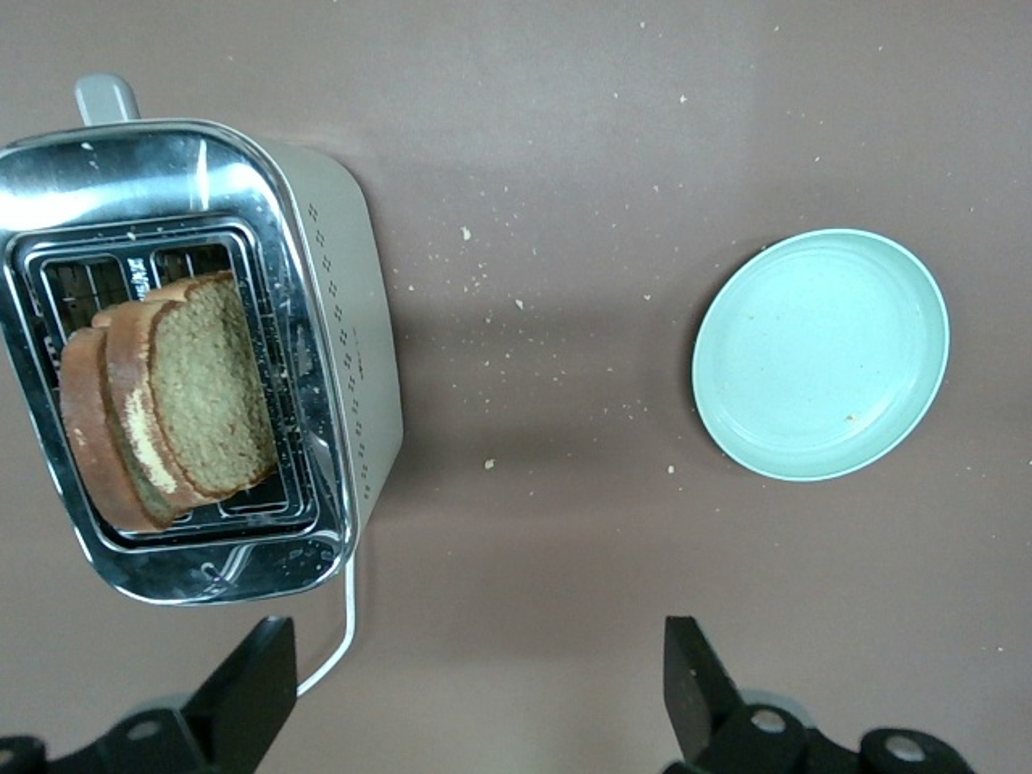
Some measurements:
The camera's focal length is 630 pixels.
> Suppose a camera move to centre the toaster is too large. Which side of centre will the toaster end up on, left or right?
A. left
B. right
B. right
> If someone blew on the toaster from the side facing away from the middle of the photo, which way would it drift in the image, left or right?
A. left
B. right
B. right
